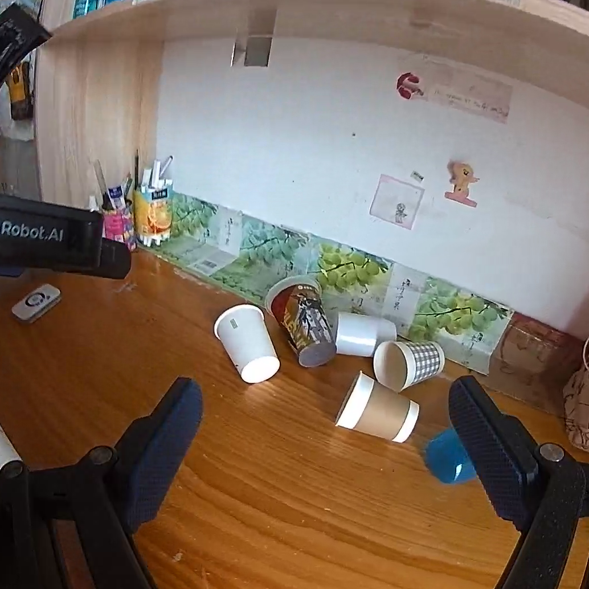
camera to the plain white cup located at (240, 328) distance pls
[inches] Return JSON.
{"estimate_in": 17.4}

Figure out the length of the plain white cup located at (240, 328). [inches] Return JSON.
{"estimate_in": 4.1}

